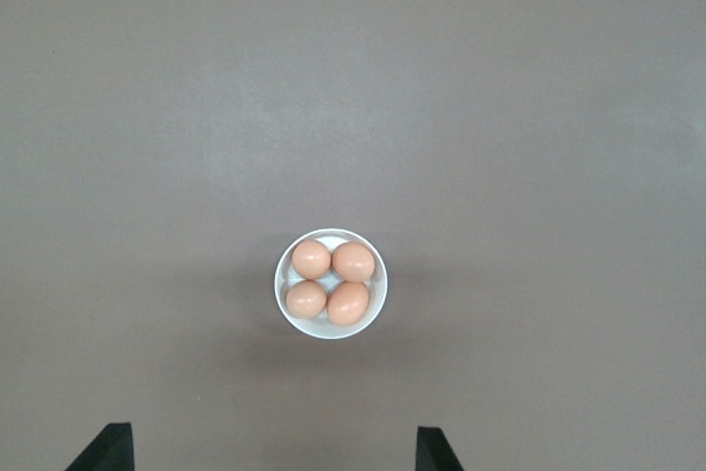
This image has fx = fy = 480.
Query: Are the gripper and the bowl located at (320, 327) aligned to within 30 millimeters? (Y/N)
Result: N
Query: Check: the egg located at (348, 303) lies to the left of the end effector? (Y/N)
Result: N
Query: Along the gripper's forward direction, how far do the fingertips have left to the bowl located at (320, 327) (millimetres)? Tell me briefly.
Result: About 362 millimeters along the axis.
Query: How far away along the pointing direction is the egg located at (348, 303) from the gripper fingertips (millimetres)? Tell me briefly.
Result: About 352 millimeters along the axis.
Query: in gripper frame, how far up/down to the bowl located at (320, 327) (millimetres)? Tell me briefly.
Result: You'd move 55 millimeters down.
